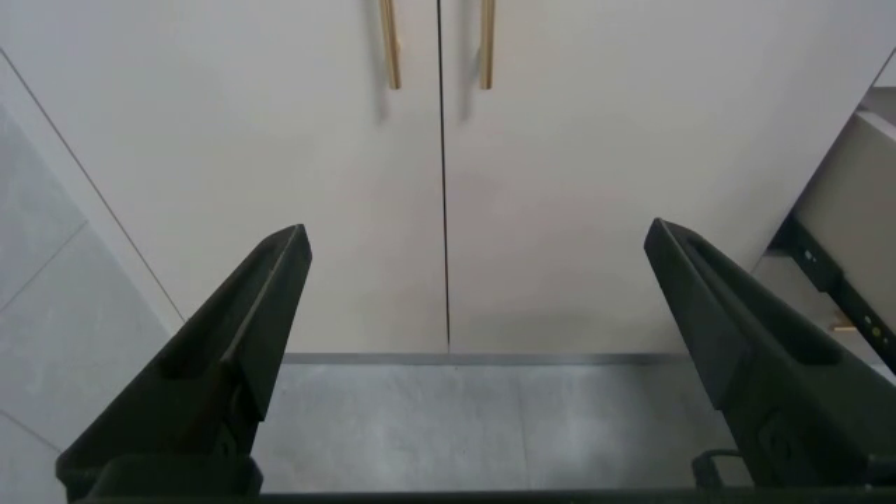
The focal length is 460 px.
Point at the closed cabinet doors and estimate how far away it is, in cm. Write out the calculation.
Pixel: (560, 181)
Opposite edges: (447, 177), (809, 177)
Apparent size = 809 - 447 = 362 px
True size ≈ 35.6 cm
Distance from the camera = focal length × true size / apparent size = 460 × 35.6 / 362 = 45.2 cm
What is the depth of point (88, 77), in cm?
36.5
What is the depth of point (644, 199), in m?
0.454
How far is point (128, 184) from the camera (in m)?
0.435
